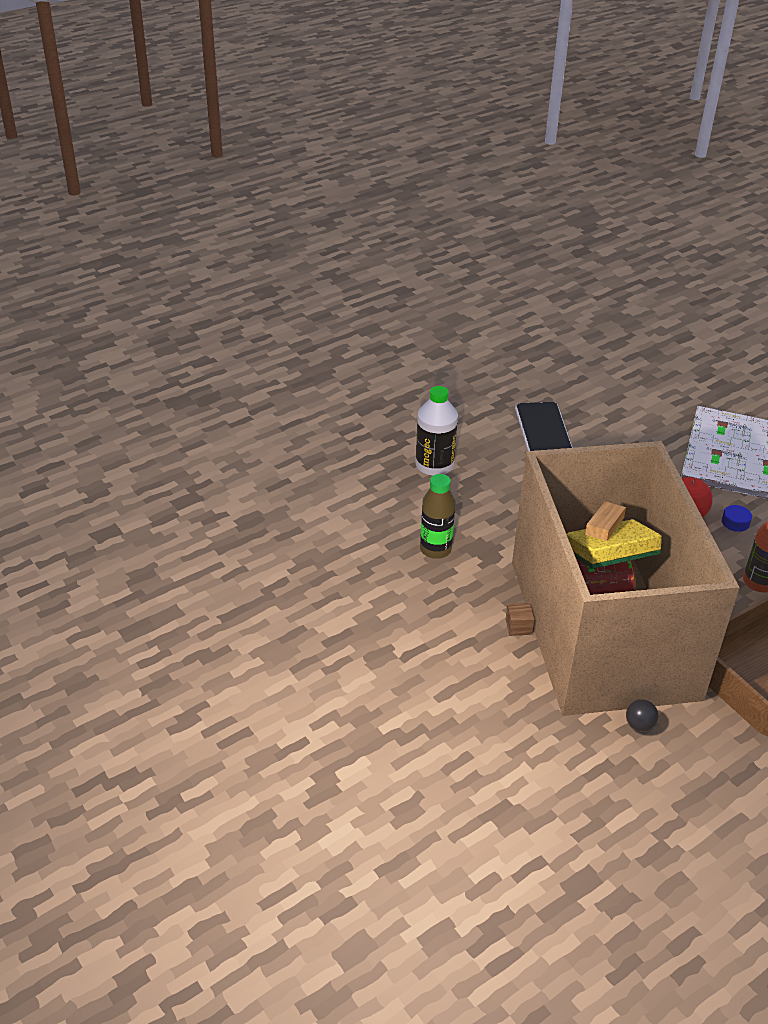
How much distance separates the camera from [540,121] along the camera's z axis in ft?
10.04

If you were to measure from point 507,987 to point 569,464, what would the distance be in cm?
71.4

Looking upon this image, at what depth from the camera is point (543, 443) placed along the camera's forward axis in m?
1.99

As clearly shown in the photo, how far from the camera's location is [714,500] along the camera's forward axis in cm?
190.1

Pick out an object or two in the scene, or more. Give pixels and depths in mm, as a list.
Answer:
- bottle (437, 518): 1729 mm
- phone (542, 426): 2031 mm

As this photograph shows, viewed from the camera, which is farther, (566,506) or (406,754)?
(566,506)

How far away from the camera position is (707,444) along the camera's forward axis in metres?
1.99

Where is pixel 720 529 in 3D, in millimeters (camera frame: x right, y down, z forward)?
(540, 28, 1847)

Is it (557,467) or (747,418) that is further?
(747,418)

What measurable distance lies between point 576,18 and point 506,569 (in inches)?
101.45

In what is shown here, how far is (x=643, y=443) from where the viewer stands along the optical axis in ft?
5.42

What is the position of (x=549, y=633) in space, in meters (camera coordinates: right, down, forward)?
(0.228, 0.168, 1.588)

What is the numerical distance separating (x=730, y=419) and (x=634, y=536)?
0.57 metres

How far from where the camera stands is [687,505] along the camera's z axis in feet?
5.10

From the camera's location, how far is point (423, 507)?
5.696 feet

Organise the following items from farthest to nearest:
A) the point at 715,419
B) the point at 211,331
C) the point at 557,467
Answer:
1. the point at 211,331
2. the point at 715,419
3. the point at 557,467

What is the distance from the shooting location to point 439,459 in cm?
191.3

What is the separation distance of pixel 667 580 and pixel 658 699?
182mm
